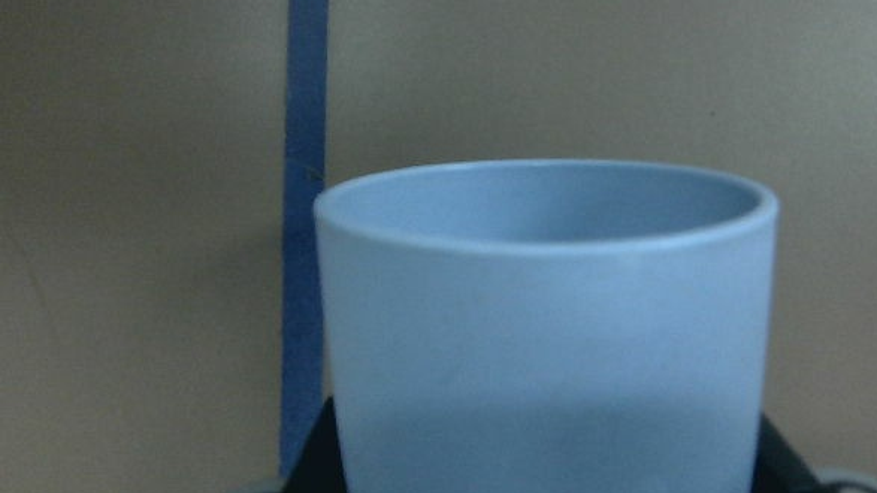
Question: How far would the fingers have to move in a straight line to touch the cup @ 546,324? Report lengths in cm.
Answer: 7.5

